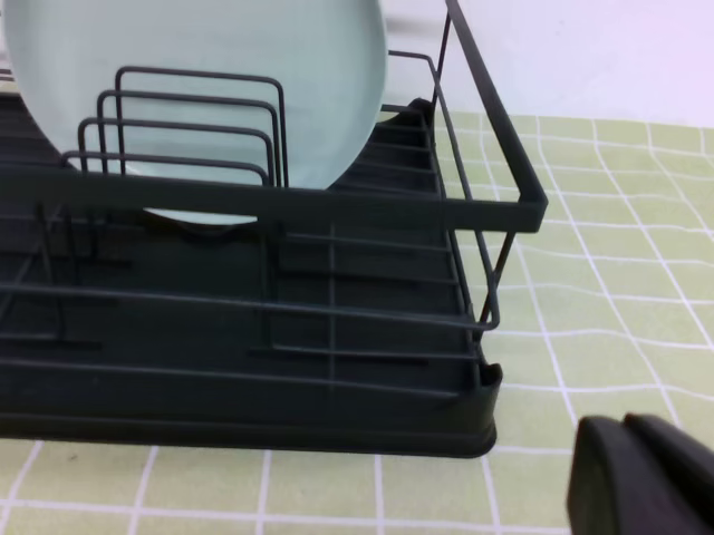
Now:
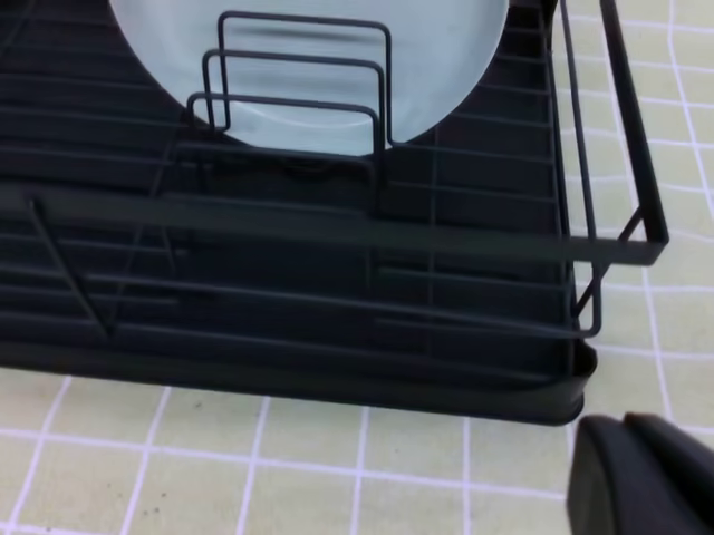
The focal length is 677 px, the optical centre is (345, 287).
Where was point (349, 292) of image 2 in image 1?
[249, 340]
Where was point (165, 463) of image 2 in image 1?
[30, 518]
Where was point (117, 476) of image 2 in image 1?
out of view
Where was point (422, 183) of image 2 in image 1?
[321, 248]
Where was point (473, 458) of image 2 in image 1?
[386, 495]
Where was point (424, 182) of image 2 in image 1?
[323, 247]
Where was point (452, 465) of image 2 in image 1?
[364, 503]
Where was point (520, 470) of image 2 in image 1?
[437, 504]
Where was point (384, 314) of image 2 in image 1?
[286, 358]
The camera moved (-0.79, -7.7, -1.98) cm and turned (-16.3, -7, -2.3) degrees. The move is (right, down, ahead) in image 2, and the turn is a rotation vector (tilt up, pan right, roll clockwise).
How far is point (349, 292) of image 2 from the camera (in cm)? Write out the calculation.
Match in image 1: (249, 340)
Lens distortion: small
Without the rotation = (249, 340) rotated by (16.3, 7, 2.3) degrees = (334, 143)
Disparity in y = 143 - 292 = -149 px
Pixels from centre = 143 - 287 = -144 px
Depth = (focal length · move down - pixels from centre · move ahead) / disparity = (677 · (-7.7) - (-144) · (-1.98)) / (-149) = (-5212.9 - 285.12) / (-149) = -5498.02 / (-149) = 36.9 cm
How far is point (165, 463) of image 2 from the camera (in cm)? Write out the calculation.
Match in image 1: (30, 518)
Lens distortion: small
Without the rotation = (30, 518) rotated by (16.3, 7, 2.3) degrees = (134, 301)
Disparity in y = 301 - 463 = -162 px
Pixels from centre = 301 - 287 = 14 px
Depth = (focal length · move down - pixels from centre · move ahead) / disparity = (677 · (-7.7) - 14 · (-1.98)) / (-162) = (-5212.9 - (-27.72)) / (-162) = -5185.18 / (-162) = 32.0 cm
